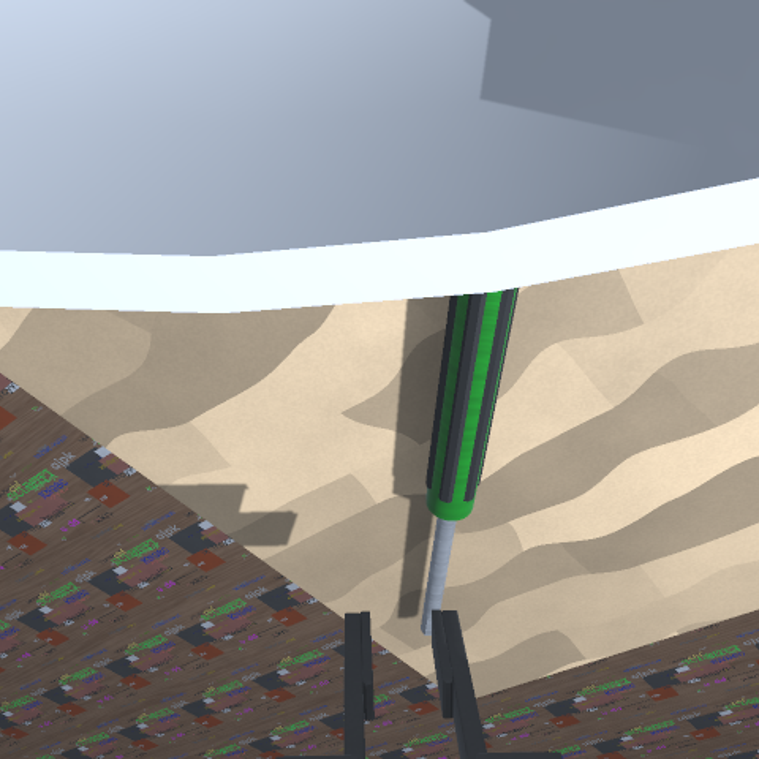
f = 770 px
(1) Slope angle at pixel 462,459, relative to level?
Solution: ~9 deg
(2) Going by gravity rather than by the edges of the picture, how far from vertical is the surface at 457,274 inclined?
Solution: ~90 deg
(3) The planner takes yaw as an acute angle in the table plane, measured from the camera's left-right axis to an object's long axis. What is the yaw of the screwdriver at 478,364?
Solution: ~87 deg
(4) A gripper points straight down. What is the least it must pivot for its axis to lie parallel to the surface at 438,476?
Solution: ~39 deg
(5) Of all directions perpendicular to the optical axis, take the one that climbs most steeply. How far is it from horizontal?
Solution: ~41 deg
